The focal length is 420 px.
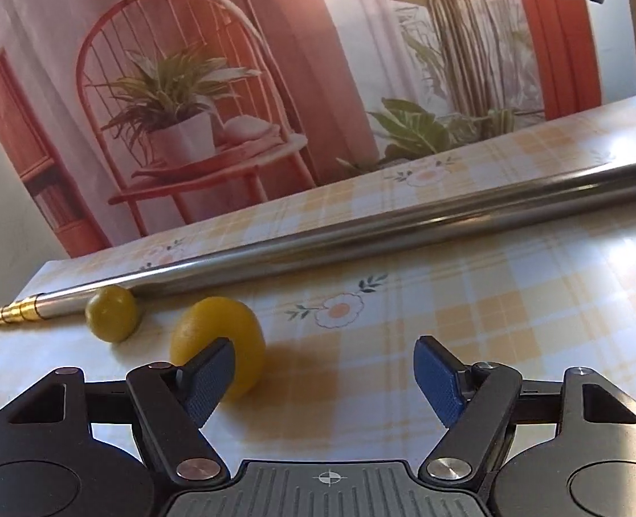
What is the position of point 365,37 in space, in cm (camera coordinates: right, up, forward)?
(7.2, 33.7, 58.8)

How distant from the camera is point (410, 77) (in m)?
0.61

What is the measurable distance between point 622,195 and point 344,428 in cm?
22.9

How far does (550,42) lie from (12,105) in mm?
1089

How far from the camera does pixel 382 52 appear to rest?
59.8 centimetres

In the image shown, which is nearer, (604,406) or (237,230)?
(604,406)

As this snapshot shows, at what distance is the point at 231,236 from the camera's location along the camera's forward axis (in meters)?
0.42

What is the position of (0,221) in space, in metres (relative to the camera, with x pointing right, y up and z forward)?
(-1.019, 0.109, 1.088)

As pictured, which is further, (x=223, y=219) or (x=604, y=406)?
(x=223, y=219)

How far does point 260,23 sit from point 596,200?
0.56m

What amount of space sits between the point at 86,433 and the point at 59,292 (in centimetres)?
41.7

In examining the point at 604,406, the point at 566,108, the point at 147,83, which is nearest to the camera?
the point at 604,406

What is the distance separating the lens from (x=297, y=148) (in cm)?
73.3

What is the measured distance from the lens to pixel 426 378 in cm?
11.2

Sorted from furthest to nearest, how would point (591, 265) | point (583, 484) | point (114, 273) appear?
point (114, 273), point (591, 265), point (583, 484)

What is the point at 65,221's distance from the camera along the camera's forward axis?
3.114ft

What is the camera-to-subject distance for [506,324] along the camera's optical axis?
21.0 centimetres

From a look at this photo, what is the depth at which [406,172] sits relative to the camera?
0.40 m

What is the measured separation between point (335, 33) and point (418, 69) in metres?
0.14

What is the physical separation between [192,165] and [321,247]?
22.62 inches

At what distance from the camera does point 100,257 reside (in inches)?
20.68

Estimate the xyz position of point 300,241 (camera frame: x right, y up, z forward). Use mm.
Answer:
(-12, 12, 302)
